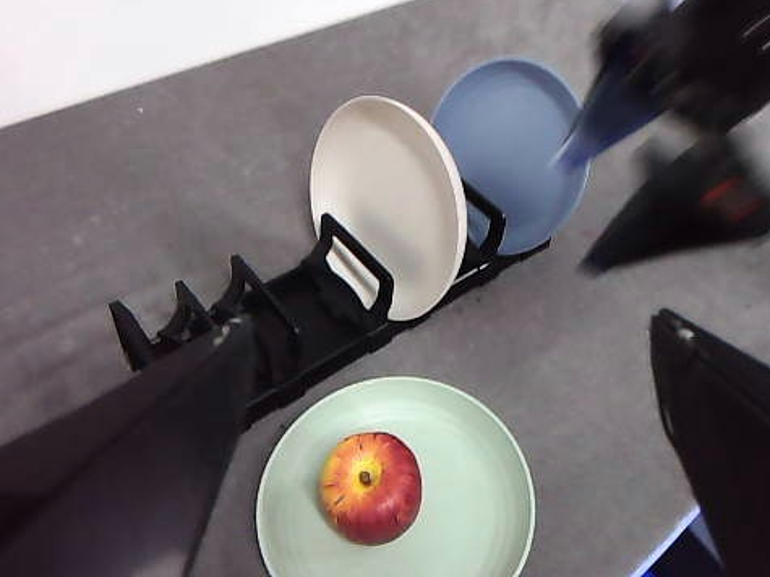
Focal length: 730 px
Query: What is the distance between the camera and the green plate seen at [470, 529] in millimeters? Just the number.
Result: 545
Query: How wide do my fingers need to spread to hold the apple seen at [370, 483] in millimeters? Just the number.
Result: 69
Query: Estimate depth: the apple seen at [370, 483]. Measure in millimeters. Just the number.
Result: 501
